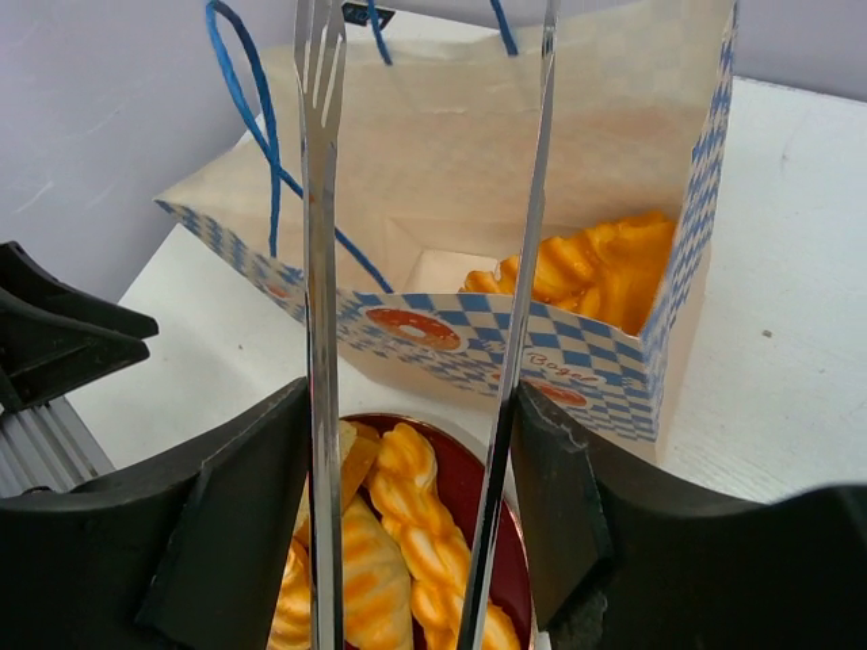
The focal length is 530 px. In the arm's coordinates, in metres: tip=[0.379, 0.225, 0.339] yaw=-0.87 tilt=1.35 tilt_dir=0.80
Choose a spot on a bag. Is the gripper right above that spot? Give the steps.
Bag: at (438, 127)
Where the gripper would land: (581, 516)
Offset right in the image ≈ -0.033 m
Offset up in the image ≈ 0.209 m
Image right, in the arm's axes = (cos(yaw), sin(yaw)) = (cos(-0.87), sin(-0.87)) = (0.645, -0.764)
Image up, in the arm's axes = (-sin(yaw), cos(yaw)) = (0.764, 0.645)
Move = offset right * image right + offset up * image up = -0.033 * (0.645, -0.764) + 0.209 * (0.764, 0.645) = (0.138, 0.160) m
Goal = tip + move = (0.379, 0.225) + (0.138, 0.160) = (0.517, 0.385) m
Length of the move = sqrt(0.138^2 + 0.160^2) = 0.211 m
Lined up (within 0.02 m)? 0.211 >= 0.02, so no
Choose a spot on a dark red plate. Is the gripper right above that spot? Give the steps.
Dark red plate: at (462, 470)
Where the gripper would land: (581, 516)
Offset right in the image ≈ -0.097 m
Offset up in the image ≈ 0.040 m
Image right, in the arm's axes = (cos(yaw), sin(yaw)) = (cos(-0.87), sin(-0.87)) = (0.645, -0.764)
Image up, in the arm's axes = (-sin(yaw), cos(yaw)) = (0.764, 0.645)
Move = offset right * image right + offset up * image up = -0.097 * (0.645, -0.764) + 0.040 * (0.764, 0.645) = (-0.032, 0.100) m
Goal = tip + move = (0.379, 0.225) + (-0.032, 0.100) = (0.347, 0.325) m
Length of the move = sqrt((-0.032)^2 + 0.100^2) = 0.105 m
Lined up (within 0.02 m)? 0.105 >= 0.02, so no
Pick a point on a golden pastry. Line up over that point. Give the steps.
Golden pastry: at (401, 481)
Where the gripper would land: (581, 516)
Offset right in the image ≈ -0.145 m
Offset up in the image ≈ 0.030 m
Image right, in the arm's axes = (cos(yaw), sin(yaw)) = (cos(-0.87), sin(-0.87)) = (0.645, -0.764)
Image up, in the arm's axes = (-sin(yaw), cos(yaw)) = (0.764, 0.645)
Move = offset right * image right + offset up * image up = -0.145 * (0.645, -0.764) + 0.030 * (0.764, 0.645) = (-0.071, 0.130) m
Goal = tip + move = (0.379, 0.225) + (-0.071, 0.130) = (0.308, 0.355) m
Length of the move = sqrt((-0.071)^2 + 0.130^2) = 0.148 m
Already lined up (within 0.02 m)? 0.148 >= 0.02, so no
